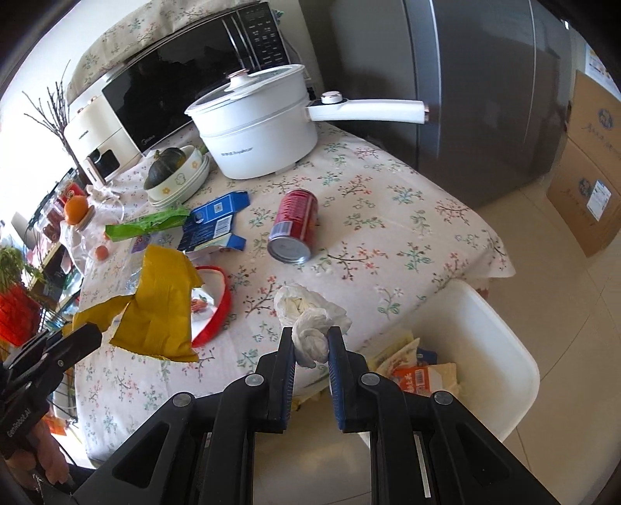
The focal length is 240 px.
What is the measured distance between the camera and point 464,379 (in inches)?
14.16

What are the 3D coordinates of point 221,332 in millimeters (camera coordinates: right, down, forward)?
(-107, 69, 261)

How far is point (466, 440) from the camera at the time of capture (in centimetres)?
4.7

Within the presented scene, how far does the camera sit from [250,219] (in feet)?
1.174

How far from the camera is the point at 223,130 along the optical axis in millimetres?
315

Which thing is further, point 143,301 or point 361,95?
point 361,95

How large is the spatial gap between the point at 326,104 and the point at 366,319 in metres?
0.338

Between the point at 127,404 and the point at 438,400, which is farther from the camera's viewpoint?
the point at 127,404

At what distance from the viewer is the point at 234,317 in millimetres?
268

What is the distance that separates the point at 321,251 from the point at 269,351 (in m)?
0.132

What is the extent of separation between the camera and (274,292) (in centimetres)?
27.4

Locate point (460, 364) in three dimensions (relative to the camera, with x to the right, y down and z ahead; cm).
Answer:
(27.5, 16.9, 35.6)

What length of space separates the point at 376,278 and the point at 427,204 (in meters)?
0.138

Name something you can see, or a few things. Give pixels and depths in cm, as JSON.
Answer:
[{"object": "white tissue", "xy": [311, 338], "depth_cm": 11.1}]

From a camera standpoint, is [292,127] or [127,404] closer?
[127,404]

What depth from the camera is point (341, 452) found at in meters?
0.398

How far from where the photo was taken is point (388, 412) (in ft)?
0.197

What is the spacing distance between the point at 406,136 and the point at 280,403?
58.0cm
